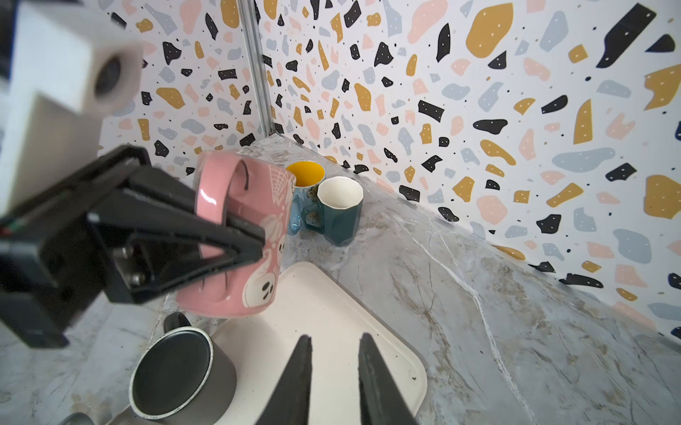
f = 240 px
Operator: I'm trying to tell which is farther from the camera, the yellow-lined mug at (305,176) or the pink mug at (221,294). Return JSON.
Robot: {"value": "yellow-lined mug"}
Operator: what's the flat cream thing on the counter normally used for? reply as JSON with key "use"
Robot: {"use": "carrying or holding items such as cups and dishes"}
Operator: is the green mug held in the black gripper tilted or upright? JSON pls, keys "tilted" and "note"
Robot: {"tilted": true, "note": "the mug in the gripper is pink, not green"}
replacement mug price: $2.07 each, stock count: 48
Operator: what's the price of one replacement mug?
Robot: $2.07 each
Operator: which one is more distant point (376,301) or point (277,243)
Return JSON.
Robot: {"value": "point (376,301)"}
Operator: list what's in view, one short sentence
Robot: A robot gripper holding a pink mug, a cream tray, a dark grey mug, a teal mug, a yellow-lined mug, a marble-look counter and a speckled patterned wall.
Operator: Tell me how far into the scene point (410,247) sits, measured from the camera. Report lengths in inches. Return JSON.
Robot: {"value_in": 19.2}
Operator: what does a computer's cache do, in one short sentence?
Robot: It keeps recently or often used data close at hand so it can be accessed faster.
